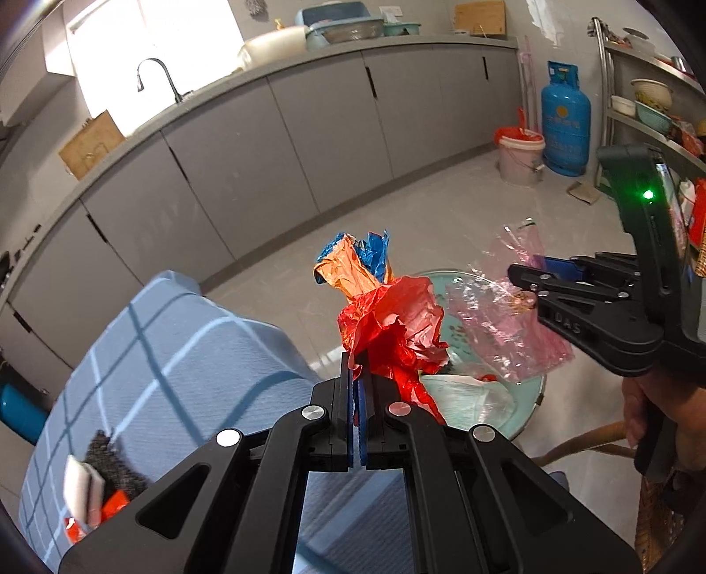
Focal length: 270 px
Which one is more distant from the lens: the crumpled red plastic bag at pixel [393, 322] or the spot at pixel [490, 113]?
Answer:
The spot at pixel [490, 113] sits farther back.
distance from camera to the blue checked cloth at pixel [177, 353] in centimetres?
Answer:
Estimated at 22.9 cm.
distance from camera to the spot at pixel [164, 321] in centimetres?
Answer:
I'd say 27.2 cm.
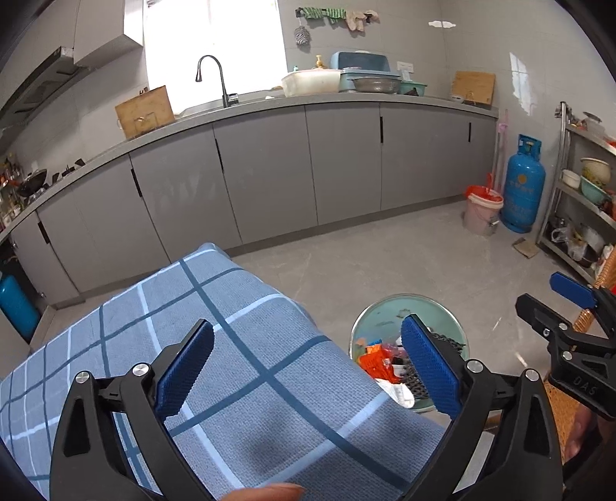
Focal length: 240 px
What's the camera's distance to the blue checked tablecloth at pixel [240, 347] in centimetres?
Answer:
It's 27.7 cm away.
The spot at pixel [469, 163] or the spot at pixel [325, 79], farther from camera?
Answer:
The spot at pixel [469, 163] is farther.
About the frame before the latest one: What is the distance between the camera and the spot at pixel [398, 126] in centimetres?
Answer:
Somewhere near 108.1 cm.
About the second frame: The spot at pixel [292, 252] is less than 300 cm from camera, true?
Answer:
Yes.
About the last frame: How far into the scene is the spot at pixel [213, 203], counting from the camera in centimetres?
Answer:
Estimated at 107.7 cm.
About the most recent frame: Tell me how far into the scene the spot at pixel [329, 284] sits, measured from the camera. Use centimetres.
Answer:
106.7 cm, roughly.
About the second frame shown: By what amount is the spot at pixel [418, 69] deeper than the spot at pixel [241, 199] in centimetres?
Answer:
Roughly 28.9 cm farther from the camera.
